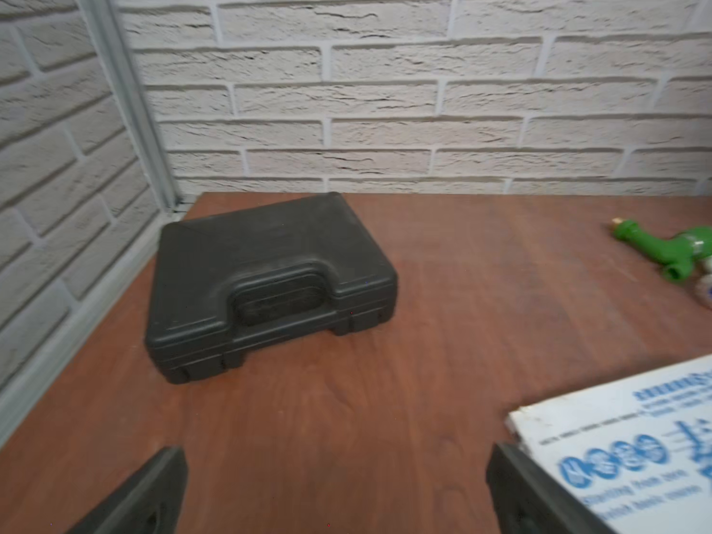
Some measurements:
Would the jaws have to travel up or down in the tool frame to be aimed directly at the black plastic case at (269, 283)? down
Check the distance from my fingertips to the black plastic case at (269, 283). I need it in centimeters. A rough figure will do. 24 cm
